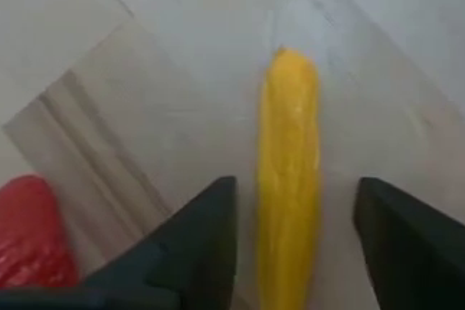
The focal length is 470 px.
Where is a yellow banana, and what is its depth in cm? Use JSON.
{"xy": [288, 131], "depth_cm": 10.5}
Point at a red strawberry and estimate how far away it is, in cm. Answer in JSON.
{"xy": [0, 250], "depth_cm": 8.9}
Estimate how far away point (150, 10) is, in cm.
11.8
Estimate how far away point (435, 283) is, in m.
0.069
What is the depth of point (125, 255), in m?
0.067
